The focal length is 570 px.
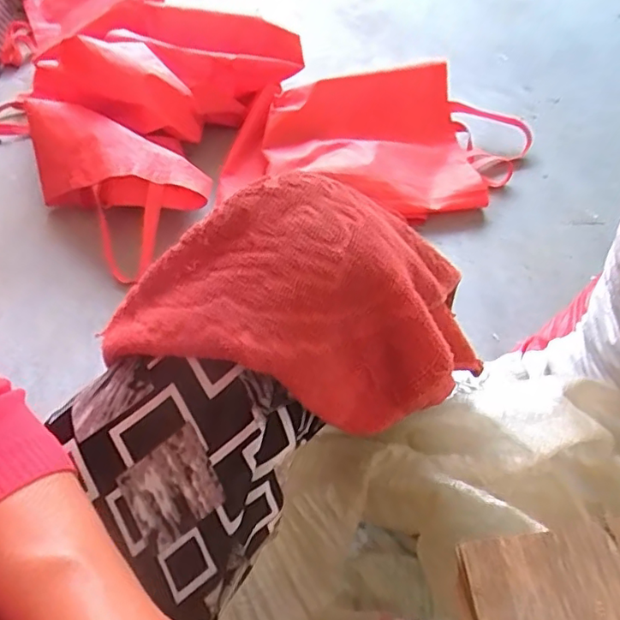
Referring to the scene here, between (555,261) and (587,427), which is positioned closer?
(587,427)

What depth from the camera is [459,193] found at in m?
1.003

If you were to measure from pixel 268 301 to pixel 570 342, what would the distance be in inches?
21.60

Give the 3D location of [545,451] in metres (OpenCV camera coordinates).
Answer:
(0.200, 0.121, 0.482)

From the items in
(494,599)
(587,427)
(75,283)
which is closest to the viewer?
(494,599)

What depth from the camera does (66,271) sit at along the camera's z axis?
0.944m

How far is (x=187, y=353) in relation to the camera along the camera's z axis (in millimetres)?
328

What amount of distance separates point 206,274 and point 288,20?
1468 millimetres

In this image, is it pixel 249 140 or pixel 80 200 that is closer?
pixel 80 200

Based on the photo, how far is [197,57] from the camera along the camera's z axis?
102.5 cm

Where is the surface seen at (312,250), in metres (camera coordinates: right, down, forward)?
(0.002, -0.034, 0.326)

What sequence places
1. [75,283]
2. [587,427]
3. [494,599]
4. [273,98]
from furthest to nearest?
[273,98]
[75,283]
[587,427]
[494,599]

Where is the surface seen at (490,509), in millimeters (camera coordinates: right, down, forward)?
(138, 153, 434)

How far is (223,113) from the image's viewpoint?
1.105 metres

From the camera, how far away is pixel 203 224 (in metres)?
0.353

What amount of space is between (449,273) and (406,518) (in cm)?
21.3

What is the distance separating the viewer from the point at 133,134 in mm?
936

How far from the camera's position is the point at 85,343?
0.863 m

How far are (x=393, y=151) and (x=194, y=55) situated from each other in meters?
0.403

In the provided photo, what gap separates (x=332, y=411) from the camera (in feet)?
1.140

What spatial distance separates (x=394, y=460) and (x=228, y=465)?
0.202 metres

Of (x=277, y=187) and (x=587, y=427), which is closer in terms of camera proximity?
(x=277, y=187)

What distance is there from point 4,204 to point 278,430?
0.964 m
